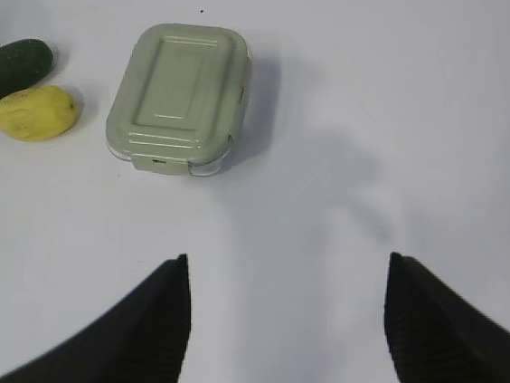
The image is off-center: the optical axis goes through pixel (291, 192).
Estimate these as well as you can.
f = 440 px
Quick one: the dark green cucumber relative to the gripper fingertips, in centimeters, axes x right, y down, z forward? (-25.3, -15.2, 30.5)
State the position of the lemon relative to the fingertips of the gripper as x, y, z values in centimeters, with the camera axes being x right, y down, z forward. (-22.2, -9.3, 26.8)
